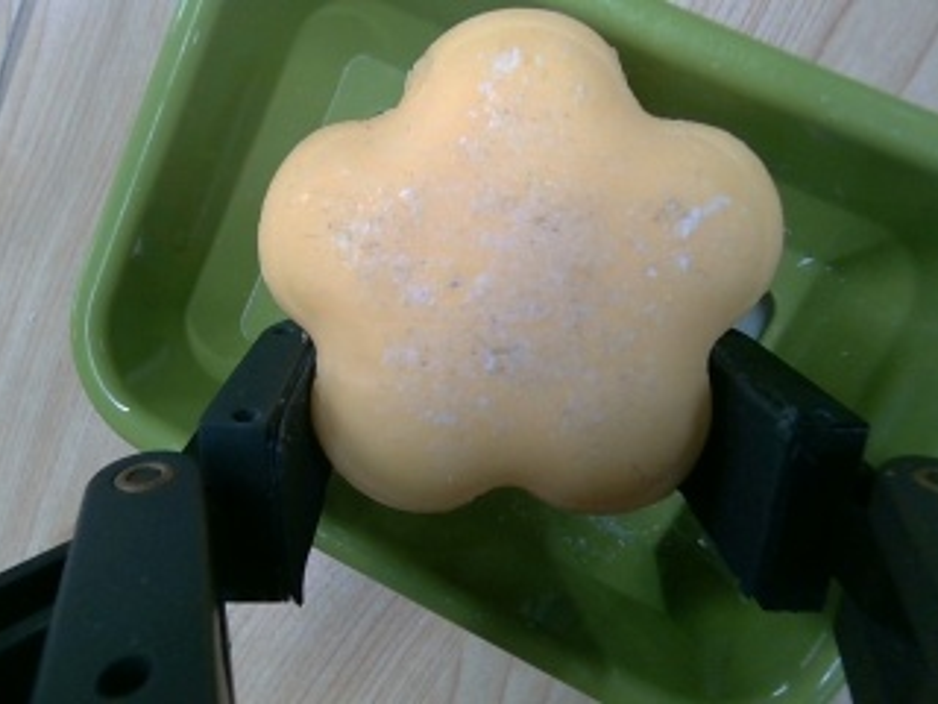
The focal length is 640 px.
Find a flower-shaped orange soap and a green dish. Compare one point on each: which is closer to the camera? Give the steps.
Flower-shaped orange soap: at (523, 236), depth ≈ 6.2 cm
Green dish: at (916, 286), depth ≈ 9.4 cm
Comparison: 6.2 < 9.4
Answer: flower-shaped orange soap
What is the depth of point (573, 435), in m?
0.066
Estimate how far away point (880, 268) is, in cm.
9.8
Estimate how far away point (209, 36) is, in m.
0.092
